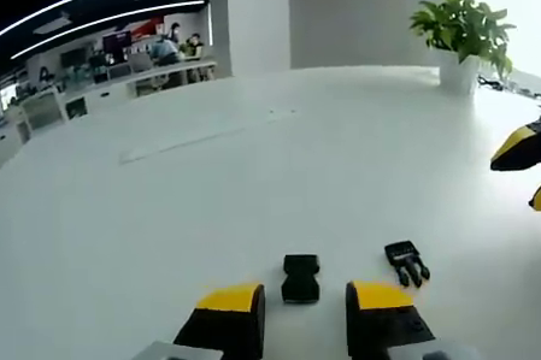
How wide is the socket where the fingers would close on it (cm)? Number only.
1.6
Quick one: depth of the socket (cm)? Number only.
12.0
